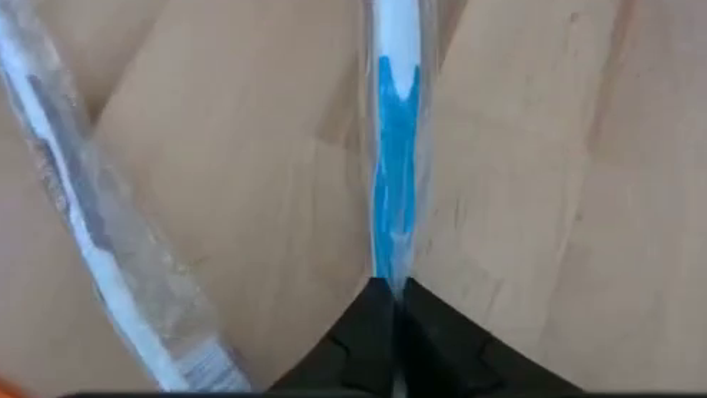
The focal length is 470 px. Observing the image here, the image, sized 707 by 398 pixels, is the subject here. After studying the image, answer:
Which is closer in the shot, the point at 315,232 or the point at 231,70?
the point at 315,232

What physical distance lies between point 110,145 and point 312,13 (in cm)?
7.7

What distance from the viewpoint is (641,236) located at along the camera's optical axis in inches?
4.73

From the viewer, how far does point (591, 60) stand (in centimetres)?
13.9

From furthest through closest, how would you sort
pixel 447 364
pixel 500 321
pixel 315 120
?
pixel 315 120
pixel 500 321
pixel 447 364

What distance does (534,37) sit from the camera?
0.144 meters

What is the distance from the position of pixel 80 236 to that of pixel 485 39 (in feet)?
0.441

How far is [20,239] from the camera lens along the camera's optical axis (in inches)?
5.18

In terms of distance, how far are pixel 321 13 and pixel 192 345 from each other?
0.359 ft

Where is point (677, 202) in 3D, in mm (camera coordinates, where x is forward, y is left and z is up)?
(123, -86, -1)

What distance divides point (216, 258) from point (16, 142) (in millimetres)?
79

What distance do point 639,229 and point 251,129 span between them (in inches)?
4.37

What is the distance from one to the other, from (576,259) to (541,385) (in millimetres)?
71

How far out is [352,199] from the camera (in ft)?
0.424

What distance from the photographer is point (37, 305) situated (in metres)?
0.124

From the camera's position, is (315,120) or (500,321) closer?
(500,321)

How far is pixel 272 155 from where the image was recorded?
5.34 inches

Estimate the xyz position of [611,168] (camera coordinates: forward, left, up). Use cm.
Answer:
(12.7, -7.1, 0.8)

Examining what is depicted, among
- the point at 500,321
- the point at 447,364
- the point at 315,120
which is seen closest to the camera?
the point at 447,364

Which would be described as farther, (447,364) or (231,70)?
(231,70)

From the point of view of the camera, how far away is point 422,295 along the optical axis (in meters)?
0.091

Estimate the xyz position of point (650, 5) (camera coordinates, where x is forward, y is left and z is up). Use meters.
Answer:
(0.145, -0.092, 0.060)

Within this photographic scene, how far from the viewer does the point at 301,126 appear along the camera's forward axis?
138 mm
